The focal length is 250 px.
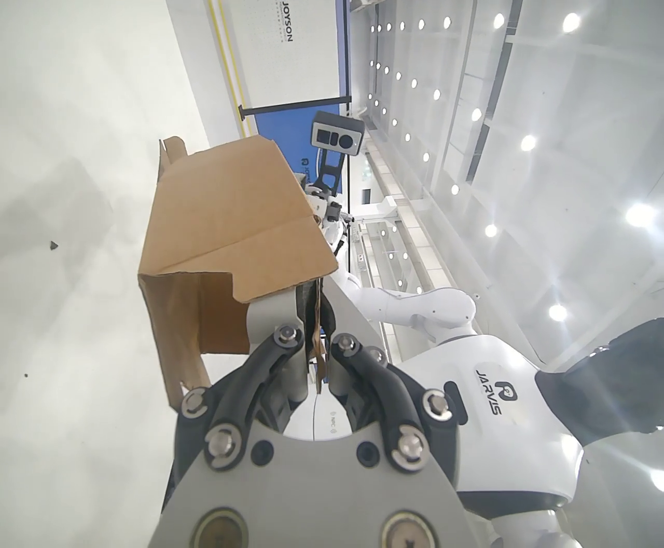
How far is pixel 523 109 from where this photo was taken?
3578mm

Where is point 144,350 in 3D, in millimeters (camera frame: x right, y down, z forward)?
(-225, 93, 316)

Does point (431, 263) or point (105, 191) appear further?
point (431, 263)

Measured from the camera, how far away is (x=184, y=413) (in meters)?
0.067

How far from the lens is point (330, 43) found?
2.165 m

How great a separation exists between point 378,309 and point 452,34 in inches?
264.31

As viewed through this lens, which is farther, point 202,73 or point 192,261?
point 202,73

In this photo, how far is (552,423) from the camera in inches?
14.04

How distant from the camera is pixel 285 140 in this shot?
2.808m

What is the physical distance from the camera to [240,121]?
260.0cm

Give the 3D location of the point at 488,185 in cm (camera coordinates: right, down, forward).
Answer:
(318.1, -172.9, 448.1)

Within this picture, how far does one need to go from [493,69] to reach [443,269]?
3730 mm

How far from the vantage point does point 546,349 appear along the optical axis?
362.6 cm

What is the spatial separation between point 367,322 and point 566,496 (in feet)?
1.674

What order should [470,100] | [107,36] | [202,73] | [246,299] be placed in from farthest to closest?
[470,100] > [202,73] > [107,36] > [246,299]

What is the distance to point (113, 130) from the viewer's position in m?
0.279

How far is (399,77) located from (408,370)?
8.191 metres
